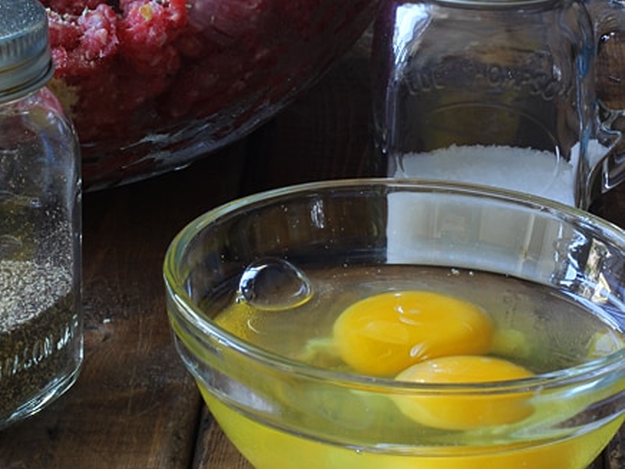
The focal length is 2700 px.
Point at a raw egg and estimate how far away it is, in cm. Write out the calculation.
Location: (407, 332)
Edge pixels: (333, 339), (492, 320)
Span in pixels = √((492 - 333)² + (339 - 320)²) = 160 px
Real span ≈ 3.2 cm
Depth = focal length · real span / span in pixels = 2700 · 3.2 / 160 = 54.0 cm
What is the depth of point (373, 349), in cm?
54.3
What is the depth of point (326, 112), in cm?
69.3
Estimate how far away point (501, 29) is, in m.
0.594
